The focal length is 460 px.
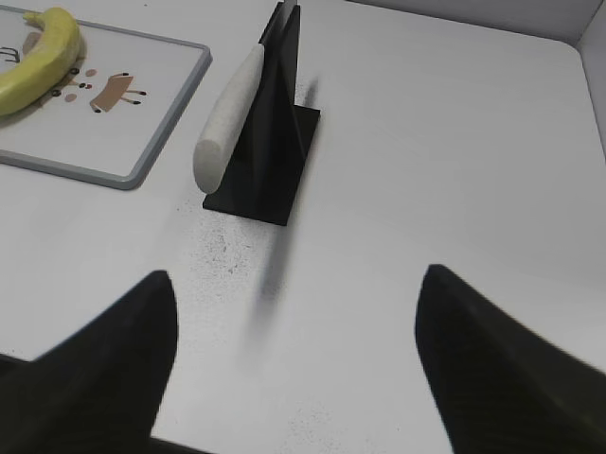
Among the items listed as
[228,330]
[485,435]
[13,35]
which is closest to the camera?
[485,435]

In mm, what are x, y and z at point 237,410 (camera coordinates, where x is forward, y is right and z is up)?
(323, -47, -139)

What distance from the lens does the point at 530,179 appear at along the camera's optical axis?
18.52 inches

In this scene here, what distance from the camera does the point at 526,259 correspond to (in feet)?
1.354

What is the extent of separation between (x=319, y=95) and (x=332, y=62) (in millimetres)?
62

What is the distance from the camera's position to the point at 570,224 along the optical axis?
440 mm

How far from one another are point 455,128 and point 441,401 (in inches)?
17.47

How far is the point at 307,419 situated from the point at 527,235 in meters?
0.258

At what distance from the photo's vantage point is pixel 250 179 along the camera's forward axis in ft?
1.240

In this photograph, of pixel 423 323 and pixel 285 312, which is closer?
pixel 423 323

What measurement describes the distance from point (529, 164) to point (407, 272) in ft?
0.644

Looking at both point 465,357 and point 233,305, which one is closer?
point 465,357

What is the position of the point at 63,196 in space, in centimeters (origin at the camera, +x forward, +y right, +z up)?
(42.0, -21.6, 1.2)

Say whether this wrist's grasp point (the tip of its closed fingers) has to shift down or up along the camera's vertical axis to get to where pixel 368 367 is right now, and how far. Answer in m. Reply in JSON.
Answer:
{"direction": "down", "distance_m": 0.092}

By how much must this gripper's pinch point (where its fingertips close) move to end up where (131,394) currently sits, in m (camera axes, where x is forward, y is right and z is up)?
(-0.031, -0.032, -0.010)

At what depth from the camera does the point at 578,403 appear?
65 millimetres

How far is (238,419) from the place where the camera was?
0.320m

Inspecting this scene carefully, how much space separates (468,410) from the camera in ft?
0.306

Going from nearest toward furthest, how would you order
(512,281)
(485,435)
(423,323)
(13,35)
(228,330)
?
(485,435) < (423,323) < (228,330) < (512,281) < (13,35)

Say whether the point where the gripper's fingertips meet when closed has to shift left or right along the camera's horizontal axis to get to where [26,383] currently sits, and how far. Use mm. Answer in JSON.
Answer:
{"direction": "left", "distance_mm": 41}

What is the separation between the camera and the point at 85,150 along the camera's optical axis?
0.446m

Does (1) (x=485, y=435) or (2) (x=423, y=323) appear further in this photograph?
(2) (x=423, y=323)

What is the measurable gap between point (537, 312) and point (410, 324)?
0.353 feet

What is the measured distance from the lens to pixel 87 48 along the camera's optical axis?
0.537 m

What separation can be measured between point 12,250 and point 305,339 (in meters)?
0.250

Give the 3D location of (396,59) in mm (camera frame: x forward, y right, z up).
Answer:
(578, 113, 187)

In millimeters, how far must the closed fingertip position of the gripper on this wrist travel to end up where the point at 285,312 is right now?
253
